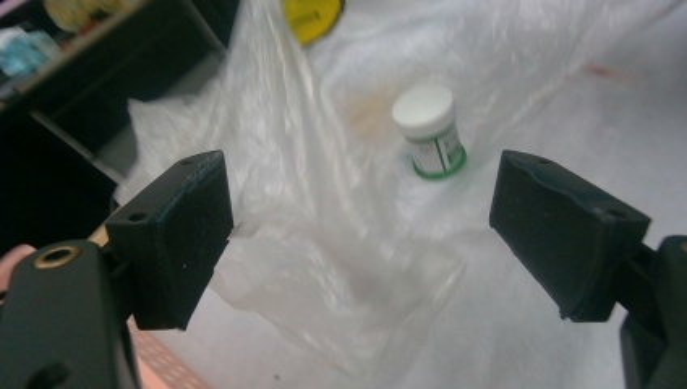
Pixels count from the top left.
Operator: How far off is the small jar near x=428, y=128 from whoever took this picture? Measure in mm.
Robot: about 220 millimetres
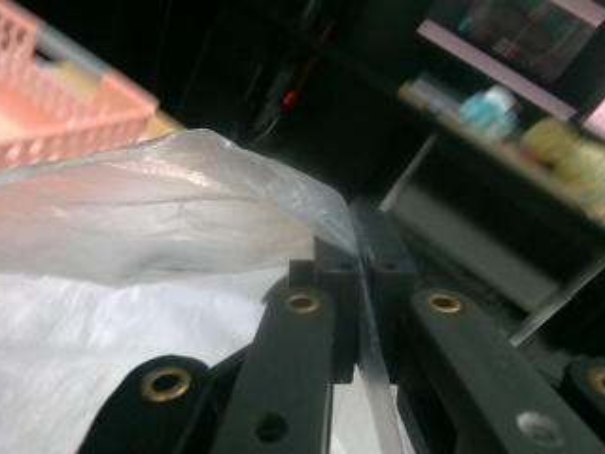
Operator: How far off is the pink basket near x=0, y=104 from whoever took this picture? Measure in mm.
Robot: about 405 millimetres
